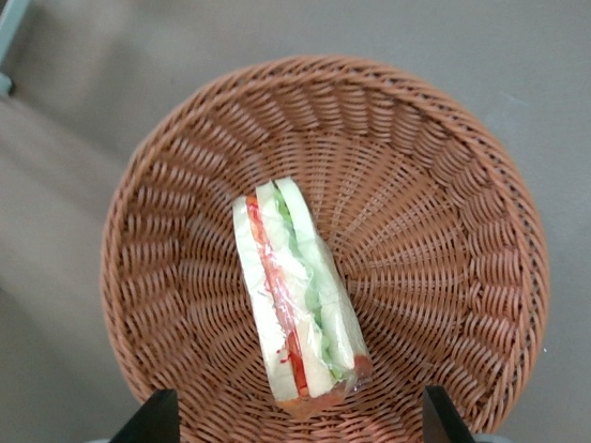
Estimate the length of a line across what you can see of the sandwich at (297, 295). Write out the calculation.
Physical size ≈ 5.3 cm
Opposite edges: (253, 311), (341, 281)
Size in pixels = sqrt((341 - 253)^2 + (311 - 281)^2) = 93 px
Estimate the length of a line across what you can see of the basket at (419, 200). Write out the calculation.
Physical size ≈ 28.9 cm
Opposite edges: (102, 273), (547, 273)
Size in pixels = 547 - 102 = 445 px
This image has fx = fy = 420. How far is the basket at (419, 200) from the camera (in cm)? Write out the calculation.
Depth = focal length * physical size / size in pixels = 420 * 28.9 / 445 = 27.3 cm
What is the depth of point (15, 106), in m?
0.338
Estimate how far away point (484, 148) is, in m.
0.249
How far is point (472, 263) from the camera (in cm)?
29.7
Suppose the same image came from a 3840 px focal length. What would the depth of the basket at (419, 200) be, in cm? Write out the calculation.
Depth = focal length * physical size / size in pixels = 3840 * 28.9 / 445 = 249.4 cm
